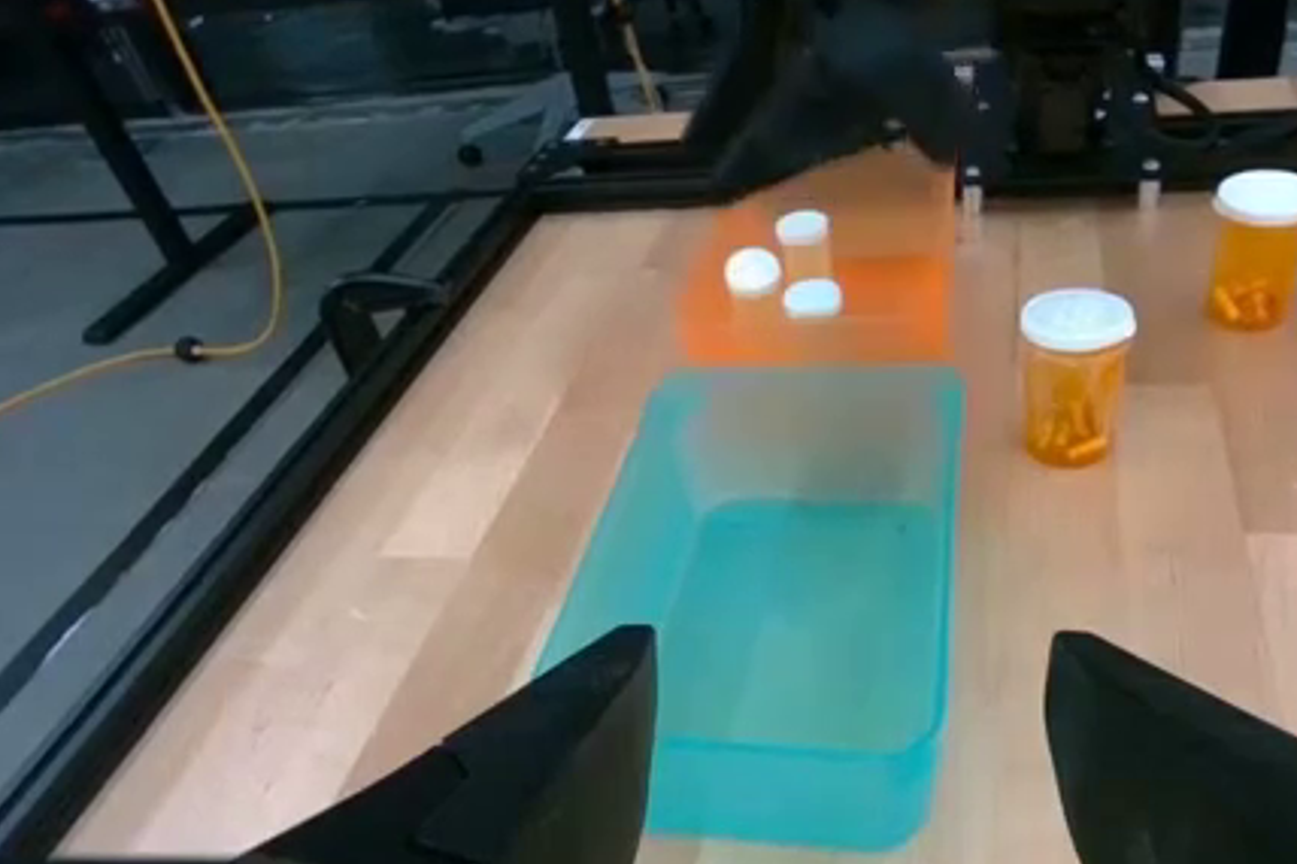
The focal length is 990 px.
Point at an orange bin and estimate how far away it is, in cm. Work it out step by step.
Pixel: (886, 192)
Opposite edges: (694, 258), (951, 254)
Size in the image = √((951 - 694)² + (258 - 254)²) = 257 px
Actual size ≈ 12.9 cm
Distance = focal length × actual size / size in the image = 990 × 12.9 / 257 = 49.7 cm
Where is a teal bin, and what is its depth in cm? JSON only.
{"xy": [771, 547], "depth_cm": 42.6}
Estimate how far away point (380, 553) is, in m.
0.459
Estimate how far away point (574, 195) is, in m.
0.701
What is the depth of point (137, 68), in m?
3.464
